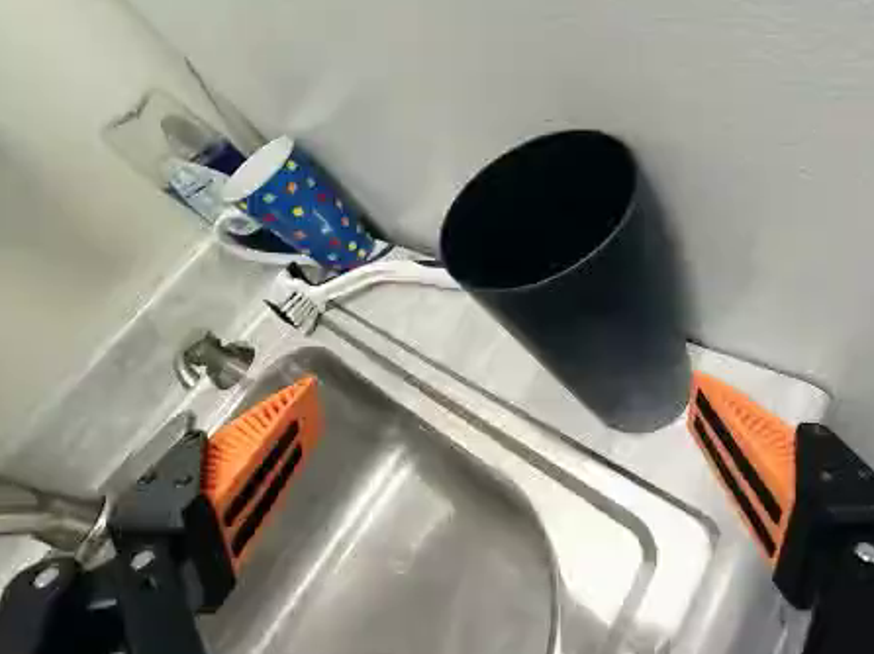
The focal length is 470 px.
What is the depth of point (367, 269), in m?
0.477
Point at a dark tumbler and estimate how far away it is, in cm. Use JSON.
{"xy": [553, 239], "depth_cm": 24.3}
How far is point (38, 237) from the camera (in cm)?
46.6
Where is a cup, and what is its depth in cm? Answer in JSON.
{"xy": [279, 190], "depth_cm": 44.6}
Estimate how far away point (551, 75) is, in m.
0.190
